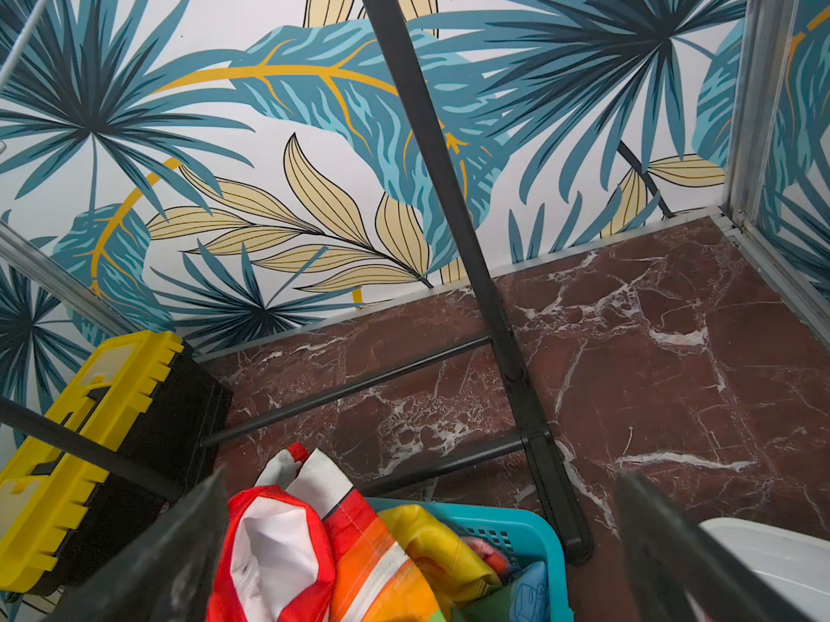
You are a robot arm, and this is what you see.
Right or left: which way to slide the gripper toward the teal plastic slotted basket at (518, 532)? right
Please tell me the depth of the teal plastic slotted basket at (518, 532) as seen from the camera. [inches] 13.9
How big a vertical shift, in the gripper's own frame, aims the gripper at the teal plastic slotted basket at (518, 532)? [inches] Count down as positive. +10.5
